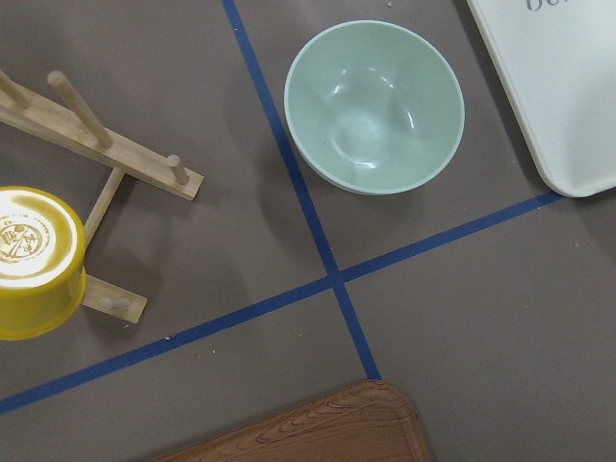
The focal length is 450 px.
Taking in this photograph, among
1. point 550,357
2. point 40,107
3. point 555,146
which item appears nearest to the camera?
point 40,107

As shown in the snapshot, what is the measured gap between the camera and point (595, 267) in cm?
38.5

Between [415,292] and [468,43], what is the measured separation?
23.1 centimetres

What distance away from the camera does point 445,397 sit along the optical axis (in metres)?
0.352

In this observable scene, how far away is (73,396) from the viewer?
320 millimetres

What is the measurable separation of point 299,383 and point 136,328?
13.0 centimetres

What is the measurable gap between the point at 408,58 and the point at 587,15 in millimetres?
219

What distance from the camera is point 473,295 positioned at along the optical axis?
368 mm

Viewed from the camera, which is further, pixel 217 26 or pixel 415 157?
pixel 217 26

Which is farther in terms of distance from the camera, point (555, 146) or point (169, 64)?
point (555, 146)

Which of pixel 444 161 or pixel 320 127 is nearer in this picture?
pixel 444 161

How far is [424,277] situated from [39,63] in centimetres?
35.5

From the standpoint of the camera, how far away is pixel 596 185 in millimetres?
390

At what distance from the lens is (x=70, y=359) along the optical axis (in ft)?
1.063

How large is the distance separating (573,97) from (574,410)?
0.897ft

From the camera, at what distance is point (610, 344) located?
1.233 ft

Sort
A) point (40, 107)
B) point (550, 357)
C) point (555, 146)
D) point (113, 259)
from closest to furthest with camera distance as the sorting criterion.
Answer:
point (40, 107) < point (113, 259) < point (550, 357) < point (555, 146)

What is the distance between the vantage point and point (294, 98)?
0.326m

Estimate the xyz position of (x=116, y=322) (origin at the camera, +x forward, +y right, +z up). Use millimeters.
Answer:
(332, -142, -67)

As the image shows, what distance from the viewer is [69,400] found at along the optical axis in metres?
0.320

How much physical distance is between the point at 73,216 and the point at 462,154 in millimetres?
304

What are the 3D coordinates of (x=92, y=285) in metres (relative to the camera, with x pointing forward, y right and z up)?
(0.310, -0.149, -0.036)

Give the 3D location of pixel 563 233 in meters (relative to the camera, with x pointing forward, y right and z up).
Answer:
(0.387, 0.221, -0.001)
